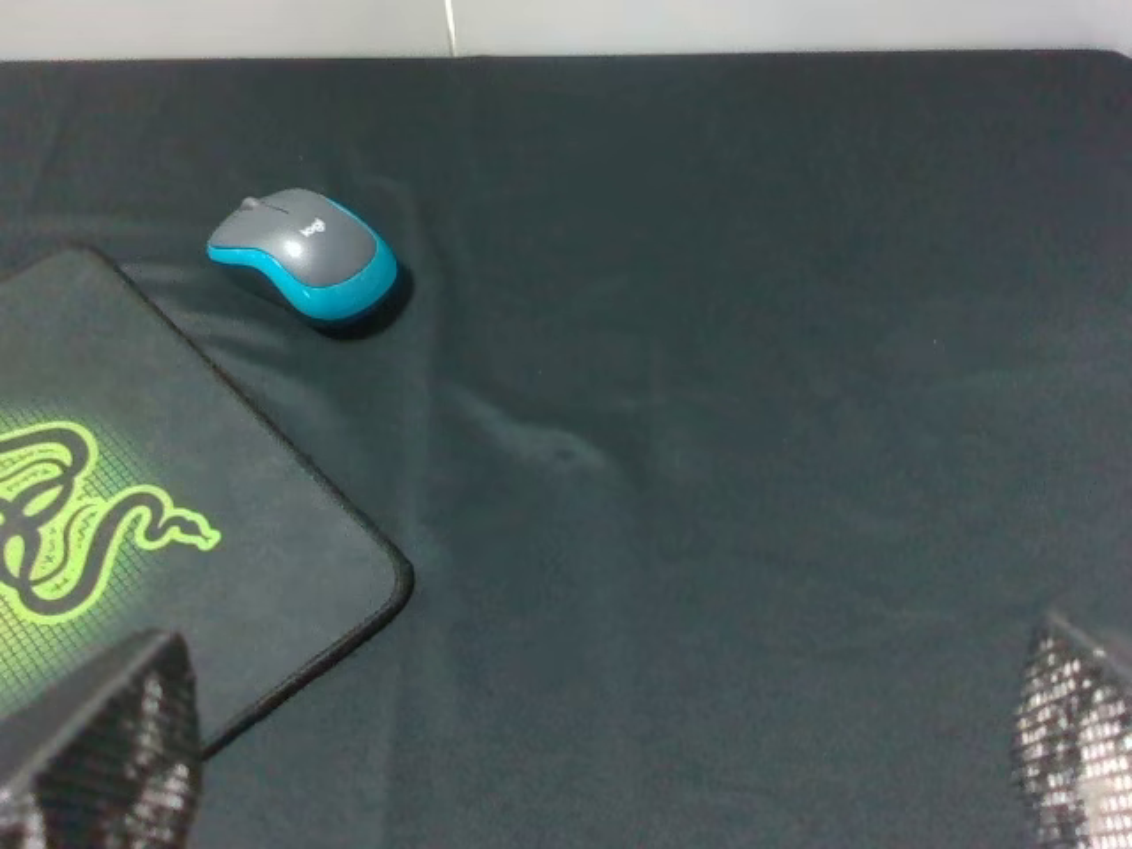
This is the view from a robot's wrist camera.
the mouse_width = 5 centimeters.
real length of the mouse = 8 centimeters.
